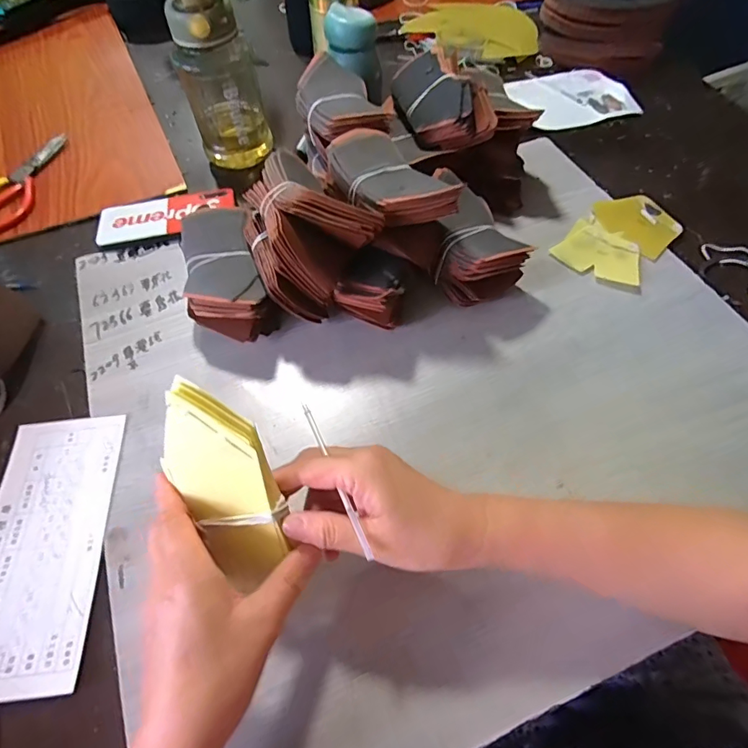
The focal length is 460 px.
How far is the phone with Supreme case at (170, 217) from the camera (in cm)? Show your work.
Edge pixels: (97, 230), (235, 203)
True size ≈ 17.2 cm
Size in pixels = √((235 − 97)² + (230 − 203)²) = 141 px
Distance = focal length × true size / size in pixels = 460 × 17.2 / 141 = 56.1 cm
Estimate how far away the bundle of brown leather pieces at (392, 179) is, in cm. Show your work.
Edge pixels: (332, 141), (441, 218)
True size ≈ 12.3 cm
Size in pixels = √((441 − 332)² + (218 − 141)²) = 133 px
Distance = focal length × true size / size in pixels = 460 × 12.3 / 133 = 42.5 cm
